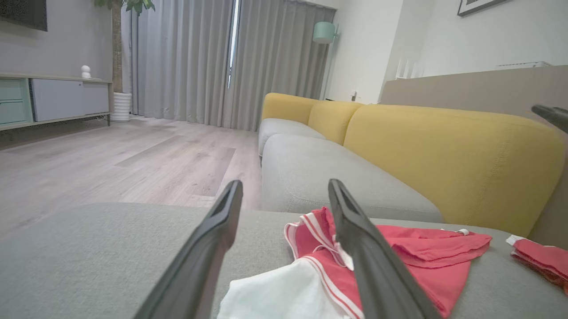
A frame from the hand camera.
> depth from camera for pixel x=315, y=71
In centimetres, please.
I'd say 349.4 centimetres.
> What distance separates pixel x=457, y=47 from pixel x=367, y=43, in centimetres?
That's roughly 91.9 centimetres.
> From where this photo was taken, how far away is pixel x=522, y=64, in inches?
That's 37.9 inches.
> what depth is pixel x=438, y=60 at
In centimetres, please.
155.9 centimetres, roughly.
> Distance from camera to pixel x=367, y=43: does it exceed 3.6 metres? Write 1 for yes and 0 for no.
0
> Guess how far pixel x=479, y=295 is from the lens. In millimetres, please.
It's about 278 millimetres away.
